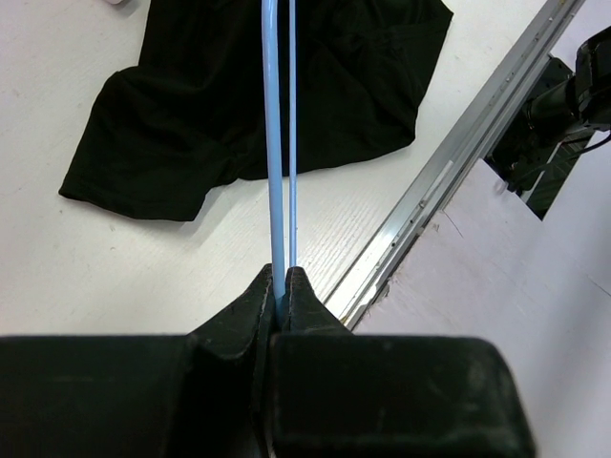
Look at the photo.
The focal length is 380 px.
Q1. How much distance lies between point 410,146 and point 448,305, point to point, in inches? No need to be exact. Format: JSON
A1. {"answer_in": 7}

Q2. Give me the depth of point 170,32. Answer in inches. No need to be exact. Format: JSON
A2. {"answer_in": 14}

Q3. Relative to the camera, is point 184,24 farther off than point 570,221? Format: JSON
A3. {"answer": false}

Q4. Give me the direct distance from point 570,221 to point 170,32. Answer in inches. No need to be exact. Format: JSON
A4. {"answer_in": 21}

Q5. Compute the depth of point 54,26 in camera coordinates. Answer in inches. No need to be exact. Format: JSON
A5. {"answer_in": 14}

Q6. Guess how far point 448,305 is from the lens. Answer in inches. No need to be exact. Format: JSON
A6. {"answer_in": 17}

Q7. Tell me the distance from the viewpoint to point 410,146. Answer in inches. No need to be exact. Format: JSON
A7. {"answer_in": 17}

